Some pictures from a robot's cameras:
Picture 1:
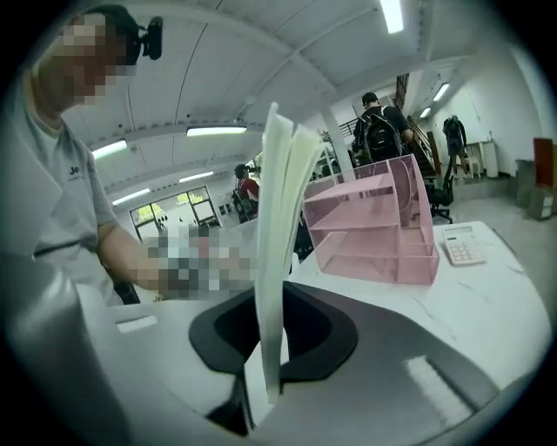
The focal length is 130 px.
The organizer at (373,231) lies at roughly 0.25 metres from the camera.
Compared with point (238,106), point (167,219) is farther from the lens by 2.61 metres.
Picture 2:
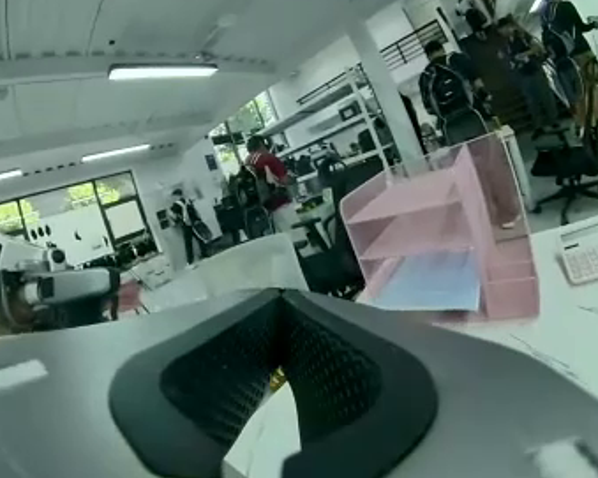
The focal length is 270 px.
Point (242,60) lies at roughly 3.15 metres from the camera.
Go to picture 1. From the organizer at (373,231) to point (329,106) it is 3.41 metres.
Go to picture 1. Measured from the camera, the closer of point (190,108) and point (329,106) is point (190,108).
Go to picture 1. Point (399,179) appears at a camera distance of 0.37 metres.
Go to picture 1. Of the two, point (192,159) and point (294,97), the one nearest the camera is point (294,97).
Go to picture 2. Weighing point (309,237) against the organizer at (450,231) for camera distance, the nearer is the organizer at (450,231).
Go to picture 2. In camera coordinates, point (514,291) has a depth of 0.40 metres.
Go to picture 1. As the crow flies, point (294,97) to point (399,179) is 3.10 metres.
